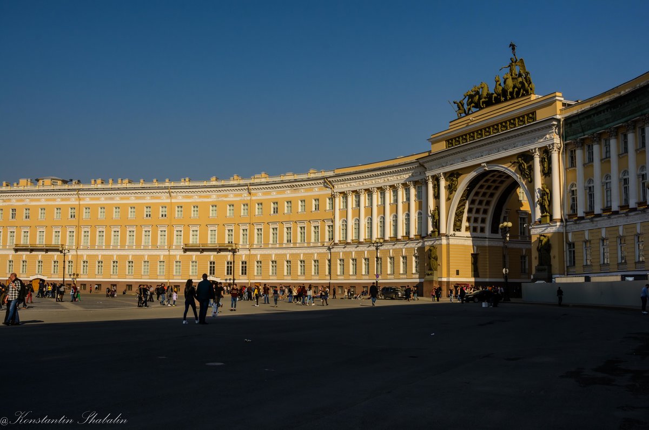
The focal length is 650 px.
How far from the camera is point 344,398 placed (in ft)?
30.8

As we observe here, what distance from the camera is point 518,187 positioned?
2731 inches

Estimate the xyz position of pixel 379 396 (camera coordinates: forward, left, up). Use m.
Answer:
(9.56, -0.81, -2.66)

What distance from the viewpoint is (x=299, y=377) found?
11227mm

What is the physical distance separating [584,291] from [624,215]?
6902 mm

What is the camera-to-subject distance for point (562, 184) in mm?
52062

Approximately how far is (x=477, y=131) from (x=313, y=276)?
2882cm

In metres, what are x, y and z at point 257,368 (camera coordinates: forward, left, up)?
(12.17, 1.25, -2.87)

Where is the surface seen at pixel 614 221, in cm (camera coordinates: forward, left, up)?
(4672, -2077, -46)

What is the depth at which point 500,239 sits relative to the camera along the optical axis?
223 feet

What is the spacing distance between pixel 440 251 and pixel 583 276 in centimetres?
1775

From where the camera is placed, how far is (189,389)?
984 cm

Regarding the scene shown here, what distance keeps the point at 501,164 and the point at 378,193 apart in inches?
764

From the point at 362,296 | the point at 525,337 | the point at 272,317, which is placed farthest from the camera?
the point at 362,296

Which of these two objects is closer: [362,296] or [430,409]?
[430,409]

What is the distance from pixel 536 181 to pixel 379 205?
2396cm

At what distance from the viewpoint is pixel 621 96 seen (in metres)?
45.8

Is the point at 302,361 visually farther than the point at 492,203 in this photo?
No

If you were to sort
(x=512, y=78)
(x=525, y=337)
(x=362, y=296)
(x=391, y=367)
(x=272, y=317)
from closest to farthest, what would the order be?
(x=391, y=367)
(x=525, y=337)
(x=272, y=317)
(x=512, y=78)
(x=362, y=296)

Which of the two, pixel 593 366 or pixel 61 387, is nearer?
pixel 61 387

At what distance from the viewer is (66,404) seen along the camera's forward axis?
8.58 m

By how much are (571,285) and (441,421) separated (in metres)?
39.5

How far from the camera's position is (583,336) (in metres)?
19.2
